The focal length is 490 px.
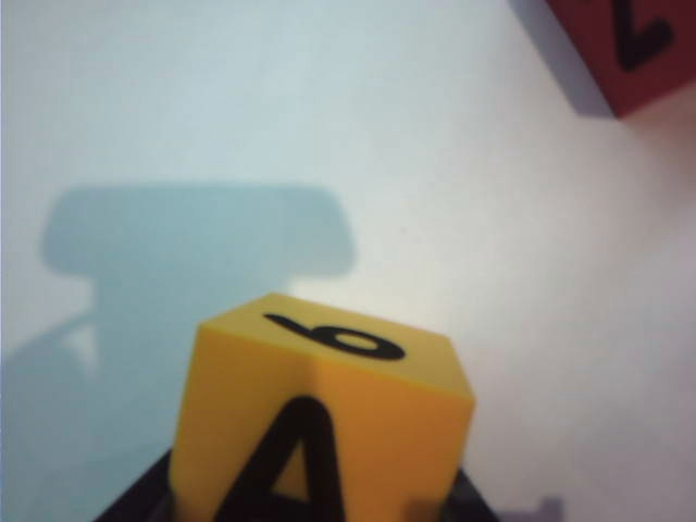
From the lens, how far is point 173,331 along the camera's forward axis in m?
0.140

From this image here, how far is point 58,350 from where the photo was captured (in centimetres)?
14.2

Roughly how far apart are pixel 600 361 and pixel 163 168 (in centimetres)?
13.1

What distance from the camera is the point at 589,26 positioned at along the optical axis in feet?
0.389

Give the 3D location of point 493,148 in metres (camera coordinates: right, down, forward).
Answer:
(0.036, -0.031, 0.133)

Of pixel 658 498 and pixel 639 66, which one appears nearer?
pixel 639 66

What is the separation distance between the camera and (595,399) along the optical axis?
13.5cm

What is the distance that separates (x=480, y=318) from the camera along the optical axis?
5.33 inches

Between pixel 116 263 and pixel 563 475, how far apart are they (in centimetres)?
13.8

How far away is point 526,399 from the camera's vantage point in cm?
13.6

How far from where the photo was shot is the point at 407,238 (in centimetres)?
13.5

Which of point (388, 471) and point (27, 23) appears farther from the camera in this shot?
point (27, 23)

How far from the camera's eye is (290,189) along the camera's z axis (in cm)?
13.6

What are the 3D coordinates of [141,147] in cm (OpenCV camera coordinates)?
(-6.0, -3.2, 13.8)

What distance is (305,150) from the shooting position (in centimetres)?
13.5

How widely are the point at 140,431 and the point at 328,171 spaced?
91mm

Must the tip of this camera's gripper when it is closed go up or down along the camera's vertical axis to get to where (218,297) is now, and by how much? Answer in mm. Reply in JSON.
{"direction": "up", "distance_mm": 28}

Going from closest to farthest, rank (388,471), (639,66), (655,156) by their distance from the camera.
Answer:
(388,471) < (639,66) < (655,156)

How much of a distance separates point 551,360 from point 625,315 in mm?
23

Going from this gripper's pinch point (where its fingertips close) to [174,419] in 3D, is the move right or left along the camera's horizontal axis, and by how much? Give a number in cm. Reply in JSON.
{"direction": "left", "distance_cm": 4.3}

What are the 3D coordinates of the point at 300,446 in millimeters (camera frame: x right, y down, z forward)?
(-10, 32, 86)

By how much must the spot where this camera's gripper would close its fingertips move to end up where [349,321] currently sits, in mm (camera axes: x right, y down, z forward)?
(7, -23, 27)

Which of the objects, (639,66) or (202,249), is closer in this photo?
(639,66)

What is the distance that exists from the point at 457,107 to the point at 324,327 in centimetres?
7.0

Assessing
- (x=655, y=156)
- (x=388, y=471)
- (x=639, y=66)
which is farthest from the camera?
(x=655, y=156)

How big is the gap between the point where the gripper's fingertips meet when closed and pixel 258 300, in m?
0.041

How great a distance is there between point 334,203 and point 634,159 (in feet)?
0.264
